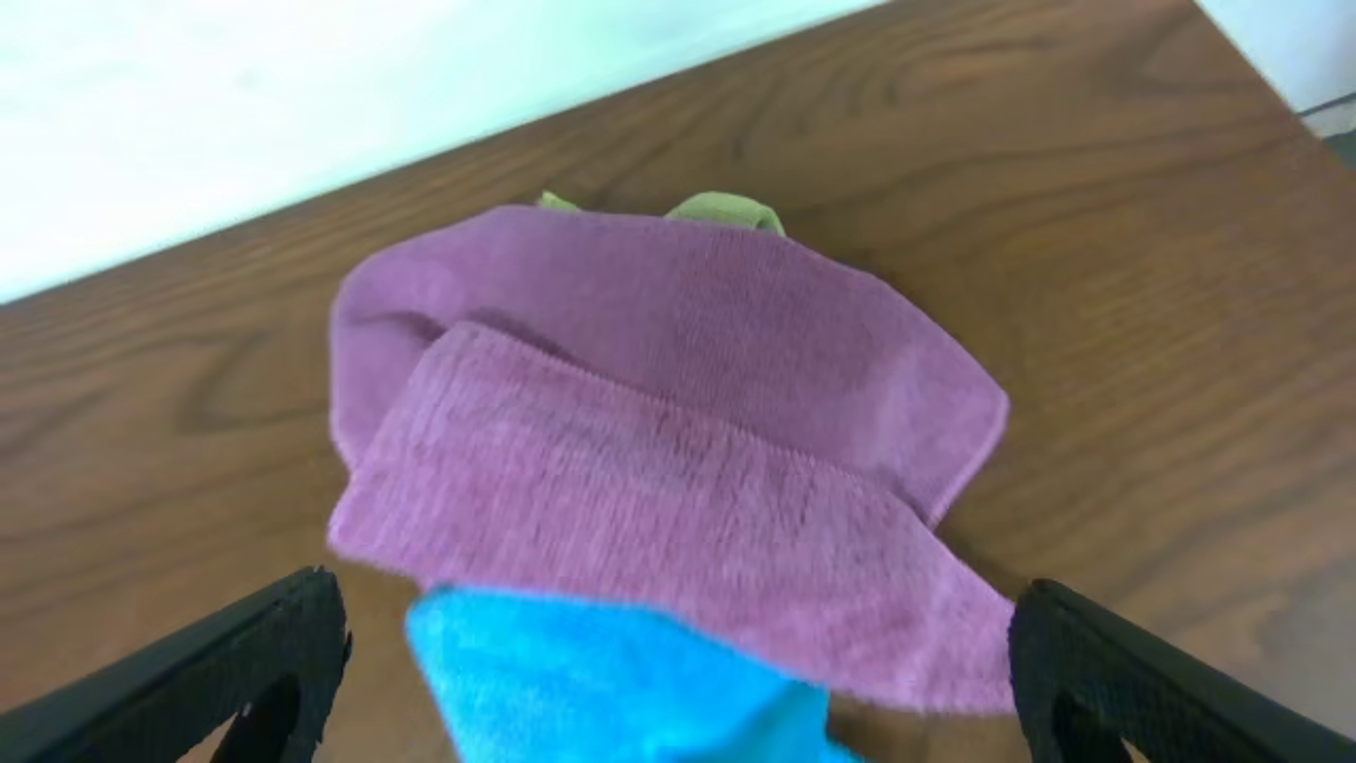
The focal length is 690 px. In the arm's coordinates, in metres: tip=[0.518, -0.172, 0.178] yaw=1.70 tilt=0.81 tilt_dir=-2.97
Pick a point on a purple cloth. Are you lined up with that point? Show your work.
Purple cloth: at (666, 422)
Where the gripper would land if lowered straight down: (692, 643)
Gap right in the image ≈ -0.007 m
Gap up in the image ≈ 0.067 m
Image right, in the arm's axes = (cos(yaw), sin(yaw)) = (cos(1.70), sin(1.70)) = (-0.129, 0.992)
Image up, in the arm's axes = (-sin(yaw), cos(yaw)) = (-0.992, -0.129)
Move = gap right · image right + gap up · image up = -0.007 · (-0.129, 0.992) + 0.067 · (-0.992, -0.129) = (-0.066, -0.016) m
Goal = tip + move = (0.518, -0.172) + (-0.066, -0.016) = (0.452, -0.188) m
Length of the move = √((-0.066)² + (-0.016)²) = 0.068 m
Lined up (within 0.02 m)? 0.068 ≥ 0.02, so no
